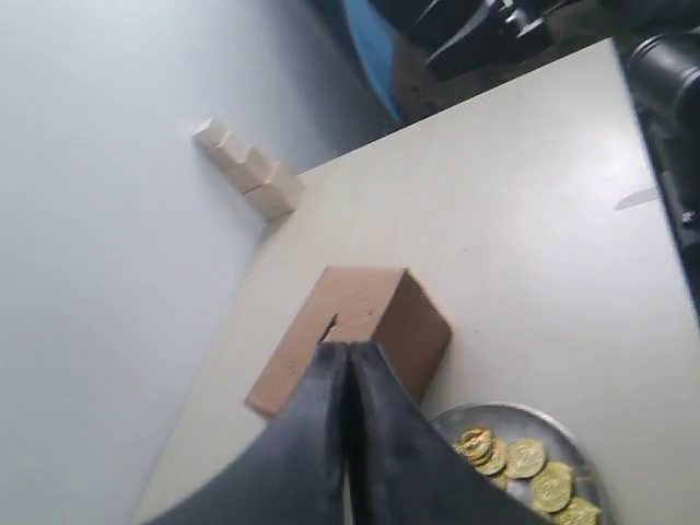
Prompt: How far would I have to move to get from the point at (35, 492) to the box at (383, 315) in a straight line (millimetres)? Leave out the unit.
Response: 450

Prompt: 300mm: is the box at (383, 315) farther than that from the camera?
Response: Yes

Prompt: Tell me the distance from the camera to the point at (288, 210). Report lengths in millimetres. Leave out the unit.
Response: 1077

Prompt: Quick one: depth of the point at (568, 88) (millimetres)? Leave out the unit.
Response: 799

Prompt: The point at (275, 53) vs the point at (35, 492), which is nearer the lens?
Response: point at (35, 492)

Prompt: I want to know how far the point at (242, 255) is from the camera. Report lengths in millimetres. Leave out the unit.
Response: 1000

